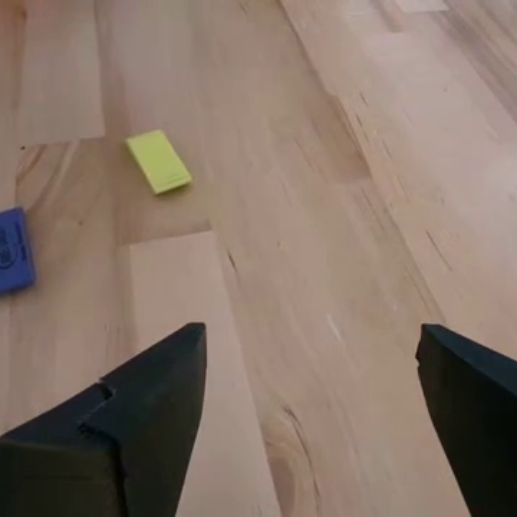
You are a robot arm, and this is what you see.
Question: A horizontal line sweeps down the photo from the top edge. Which of the blue eraser at (0, 237) or the green eraser at (151, 148) does it touch first?
Answer: The green eraser.

Question: In a Ken Burns effect going from the blue eraser at (0, 237) to the green eraser at (151, 148), does the view drift right or left?
Answer: Right.

Question: If the image were flipped top to bottom before planning, on which side, right or left, would the green eraser at (151, 148) appear?
Answer: Left.

